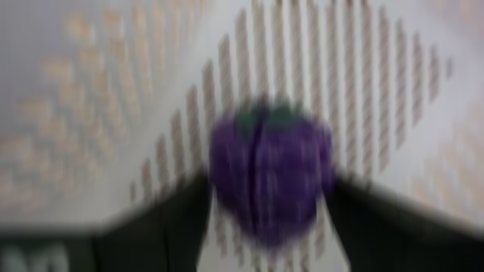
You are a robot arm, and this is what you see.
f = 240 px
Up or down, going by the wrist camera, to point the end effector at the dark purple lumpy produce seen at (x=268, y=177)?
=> up
